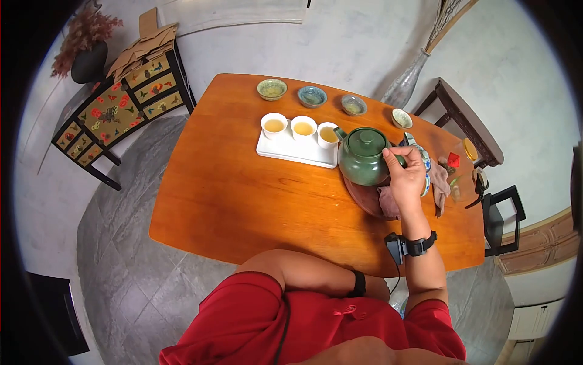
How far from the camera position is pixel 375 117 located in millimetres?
577

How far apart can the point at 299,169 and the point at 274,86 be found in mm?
291

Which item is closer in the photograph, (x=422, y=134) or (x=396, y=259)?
(x=396, y=259)

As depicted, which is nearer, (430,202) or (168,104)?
(430,202)

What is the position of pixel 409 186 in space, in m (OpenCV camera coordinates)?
(0.188, -0.004, 0.282)

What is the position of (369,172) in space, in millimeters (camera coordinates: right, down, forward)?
(134, -31, 348)

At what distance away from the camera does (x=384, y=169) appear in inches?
13.55

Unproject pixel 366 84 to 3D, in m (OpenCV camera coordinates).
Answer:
(0.532, -0.842, 1.274)

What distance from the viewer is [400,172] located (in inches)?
11.38

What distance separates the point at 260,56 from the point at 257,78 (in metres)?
0.635

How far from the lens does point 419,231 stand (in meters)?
0.292

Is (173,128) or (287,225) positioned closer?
(287,225)

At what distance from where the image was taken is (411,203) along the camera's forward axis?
0.285 m

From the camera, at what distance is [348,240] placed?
0.423 m

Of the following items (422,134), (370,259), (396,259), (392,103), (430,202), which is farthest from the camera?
(392,103)

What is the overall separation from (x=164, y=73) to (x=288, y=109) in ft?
2.252

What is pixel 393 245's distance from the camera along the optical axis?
0.328 m

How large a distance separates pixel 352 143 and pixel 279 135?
19.5 centimetres

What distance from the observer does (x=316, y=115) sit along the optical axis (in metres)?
0.530

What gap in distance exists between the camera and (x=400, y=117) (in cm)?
57.1

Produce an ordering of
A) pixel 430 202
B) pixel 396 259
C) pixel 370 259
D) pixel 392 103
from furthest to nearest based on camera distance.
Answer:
pixel 392 103, pixel 430 202, pixel 370 259, pixel 396 259

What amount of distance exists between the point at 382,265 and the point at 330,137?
349 millimetres

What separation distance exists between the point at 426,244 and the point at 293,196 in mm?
310
